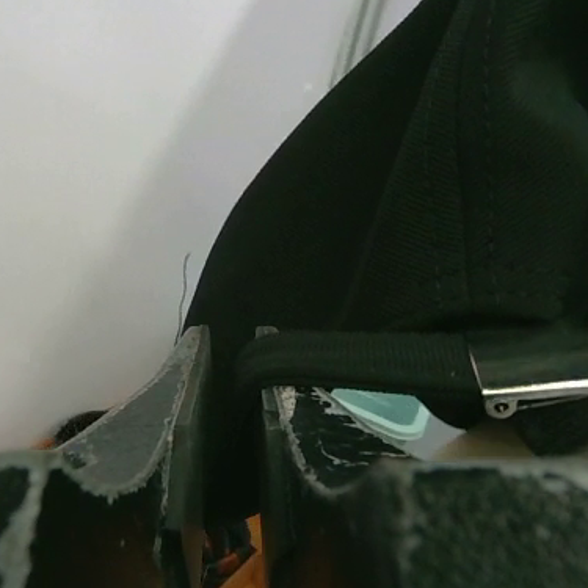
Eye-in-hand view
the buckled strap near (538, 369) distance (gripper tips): 0.068 m
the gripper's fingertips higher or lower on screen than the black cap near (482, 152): lower
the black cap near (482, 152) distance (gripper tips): 0.071 m
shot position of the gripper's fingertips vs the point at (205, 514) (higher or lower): higher
